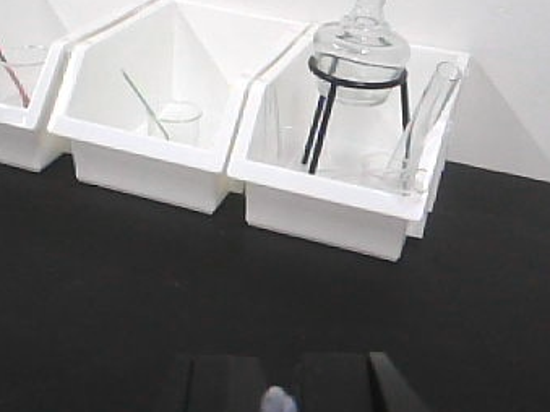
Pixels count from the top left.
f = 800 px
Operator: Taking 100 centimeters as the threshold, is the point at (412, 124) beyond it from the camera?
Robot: no
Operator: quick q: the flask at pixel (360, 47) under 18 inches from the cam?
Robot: no
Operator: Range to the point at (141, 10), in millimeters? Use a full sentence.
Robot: Relative to the camera, the point at (141, 10) sits at a depth of 779 millimeters.
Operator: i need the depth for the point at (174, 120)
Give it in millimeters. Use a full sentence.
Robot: Measured from the camera, the point at (174, 120) is 692 millimeters away.
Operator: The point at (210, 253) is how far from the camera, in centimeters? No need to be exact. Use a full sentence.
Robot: The point at (210, 253) appears at a camera distance of 61 centimeters.
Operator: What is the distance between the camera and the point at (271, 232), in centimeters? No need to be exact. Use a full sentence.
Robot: The point at (271, 232) is at a depth of 64 centimeters.
